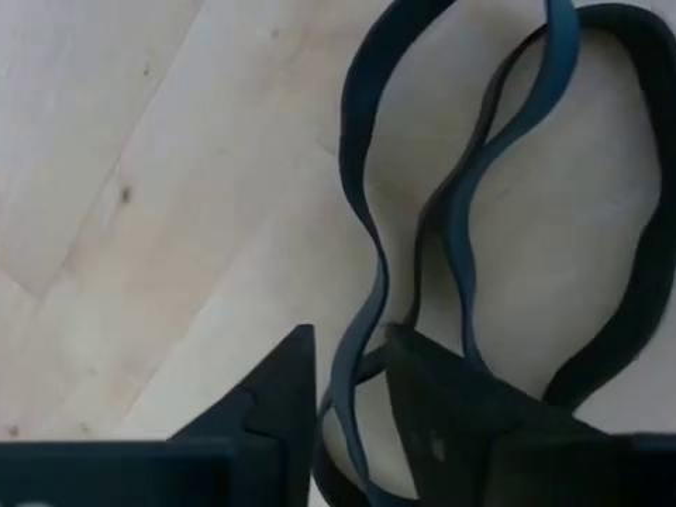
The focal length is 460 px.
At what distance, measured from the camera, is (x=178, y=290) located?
0.137 m

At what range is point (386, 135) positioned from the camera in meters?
0.118

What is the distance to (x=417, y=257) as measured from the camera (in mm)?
122

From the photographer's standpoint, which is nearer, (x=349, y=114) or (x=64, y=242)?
(x=349, y=114)

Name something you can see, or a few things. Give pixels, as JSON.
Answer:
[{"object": "dark blue rubber band", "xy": [378, 290]}, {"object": "black band", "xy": [666, 211]}]

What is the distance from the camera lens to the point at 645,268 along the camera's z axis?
114 millimetres

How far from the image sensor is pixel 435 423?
7.5 cm

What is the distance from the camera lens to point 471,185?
0.113 metres

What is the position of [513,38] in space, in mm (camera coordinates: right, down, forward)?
(41, -50, 109)

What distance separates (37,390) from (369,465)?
0.393 feet

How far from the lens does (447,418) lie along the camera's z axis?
0.233 ft

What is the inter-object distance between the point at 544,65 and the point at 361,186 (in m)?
0.049

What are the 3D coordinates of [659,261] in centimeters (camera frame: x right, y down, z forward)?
(7.6, 0.2, 11.2)

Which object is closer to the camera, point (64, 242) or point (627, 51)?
point (627, 51)

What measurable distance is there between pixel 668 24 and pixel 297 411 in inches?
4.45

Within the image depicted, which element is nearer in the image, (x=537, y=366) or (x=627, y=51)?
(x=627, y=51)

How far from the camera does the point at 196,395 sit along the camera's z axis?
5.71 inches

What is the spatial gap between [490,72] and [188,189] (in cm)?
8.5
